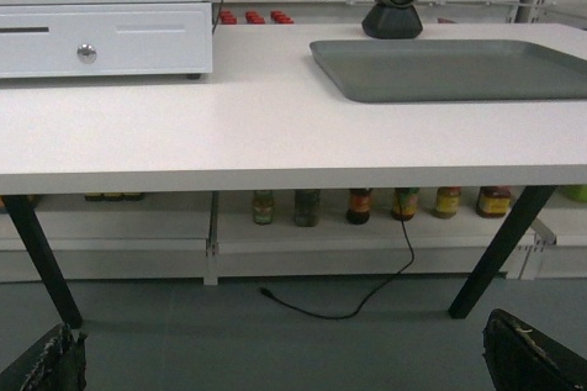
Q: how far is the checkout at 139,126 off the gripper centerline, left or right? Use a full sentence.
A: To be in line with the checkout at 139,126, the fingertips should slide 10.0 centimeters left.
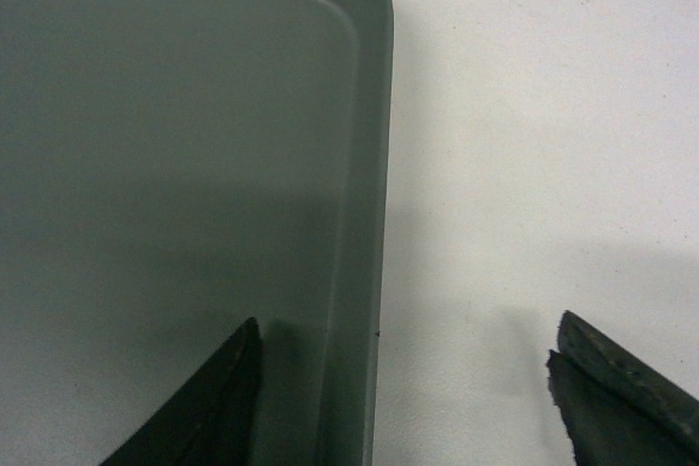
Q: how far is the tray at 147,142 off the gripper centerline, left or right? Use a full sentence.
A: To be in line with the tray at 147,142, the fingertips should slide 6.4 centimeters left.
